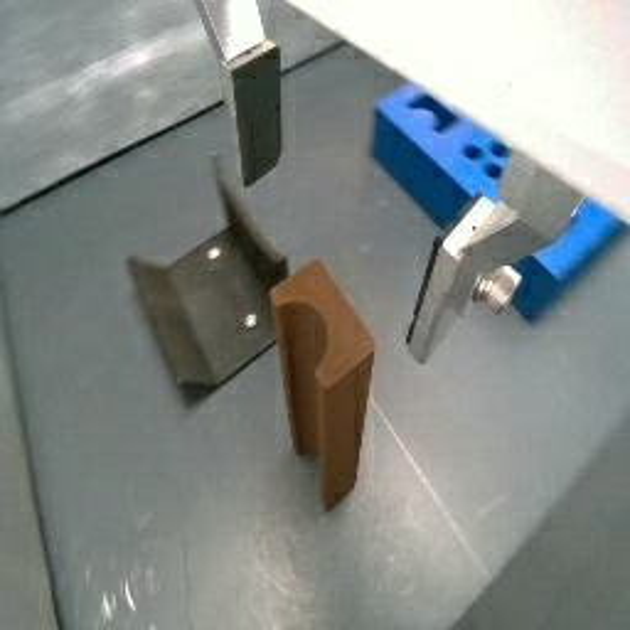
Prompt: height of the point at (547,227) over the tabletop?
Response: 22.8 cm

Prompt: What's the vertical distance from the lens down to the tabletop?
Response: 29.4 cm

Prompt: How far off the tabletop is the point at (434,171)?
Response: 4.2 cm

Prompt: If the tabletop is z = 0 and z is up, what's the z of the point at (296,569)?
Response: 0.0 cm

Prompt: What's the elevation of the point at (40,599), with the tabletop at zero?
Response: 1.6 cm

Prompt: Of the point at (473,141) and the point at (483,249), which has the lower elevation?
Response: The point at (473,141)

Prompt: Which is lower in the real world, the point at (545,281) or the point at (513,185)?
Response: The point at (545,281)

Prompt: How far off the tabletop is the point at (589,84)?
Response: 25.9 cm

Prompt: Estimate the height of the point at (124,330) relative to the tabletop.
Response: 0.0 cm

